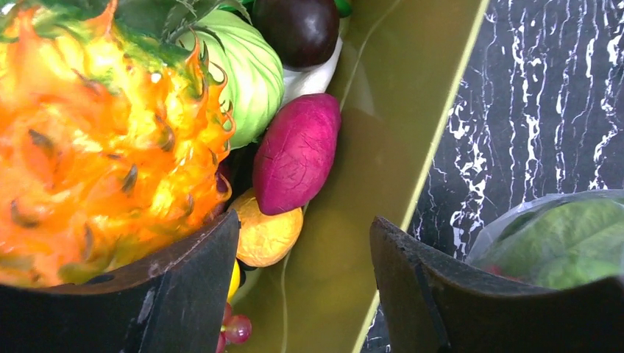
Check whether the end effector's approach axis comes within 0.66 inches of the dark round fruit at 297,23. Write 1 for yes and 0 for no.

0

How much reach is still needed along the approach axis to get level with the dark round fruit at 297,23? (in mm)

About 132 millimetres, forward only.

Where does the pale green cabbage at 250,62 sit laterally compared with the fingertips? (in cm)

Maybe 3.0 centimetres left.

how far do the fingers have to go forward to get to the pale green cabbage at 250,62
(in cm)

I'd say 8.4 centimetres.

